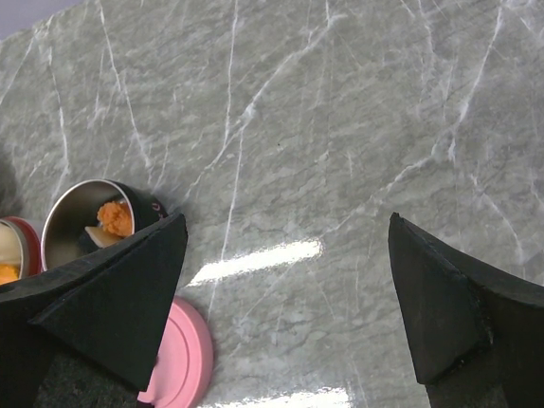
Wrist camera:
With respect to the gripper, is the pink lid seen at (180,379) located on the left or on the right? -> Left
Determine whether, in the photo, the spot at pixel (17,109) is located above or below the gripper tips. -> Above
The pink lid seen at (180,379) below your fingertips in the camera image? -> Yes
